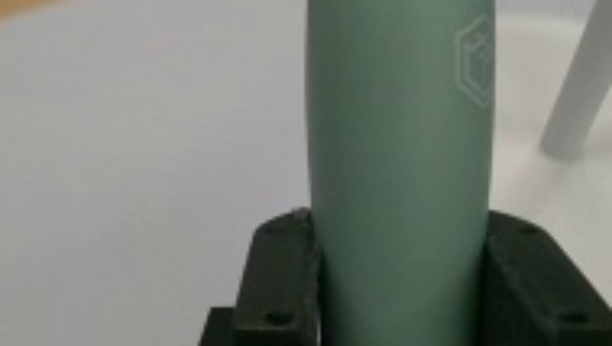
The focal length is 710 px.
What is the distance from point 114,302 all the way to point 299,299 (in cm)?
21.5

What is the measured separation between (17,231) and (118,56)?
121 mm

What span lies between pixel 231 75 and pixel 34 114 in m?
0.100

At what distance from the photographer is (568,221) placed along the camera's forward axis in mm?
304

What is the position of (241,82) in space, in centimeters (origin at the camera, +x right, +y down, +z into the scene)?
(-3.3, -4.6, 37.2)

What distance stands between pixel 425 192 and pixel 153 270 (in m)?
0.219

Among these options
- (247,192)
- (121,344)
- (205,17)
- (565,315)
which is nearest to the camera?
(565,315)

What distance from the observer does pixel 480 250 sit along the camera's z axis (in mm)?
96

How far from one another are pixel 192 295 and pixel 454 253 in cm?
20.5

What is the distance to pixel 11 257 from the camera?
0.293 metres

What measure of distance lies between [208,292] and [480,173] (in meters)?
0.206

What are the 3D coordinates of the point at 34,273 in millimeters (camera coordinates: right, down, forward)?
(-111, 41, 288)

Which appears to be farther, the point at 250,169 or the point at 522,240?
the point at 250,169

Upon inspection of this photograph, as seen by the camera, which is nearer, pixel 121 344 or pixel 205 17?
pixel 121 344

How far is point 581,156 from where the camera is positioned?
0.330 meters

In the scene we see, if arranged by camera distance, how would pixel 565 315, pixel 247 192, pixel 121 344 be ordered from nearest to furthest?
pixel 565 315, pixel 121 344, pixel 247 192

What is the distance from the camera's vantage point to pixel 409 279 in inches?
3.59

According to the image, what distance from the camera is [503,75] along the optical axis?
0.368 meters

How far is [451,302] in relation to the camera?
9.3 cm

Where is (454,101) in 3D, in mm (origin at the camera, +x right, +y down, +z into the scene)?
(19, -9, 89)

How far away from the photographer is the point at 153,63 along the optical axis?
1.250 ft

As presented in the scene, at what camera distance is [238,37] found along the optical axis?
0.398 meters

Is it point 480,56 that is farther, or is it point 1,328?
point 1,328
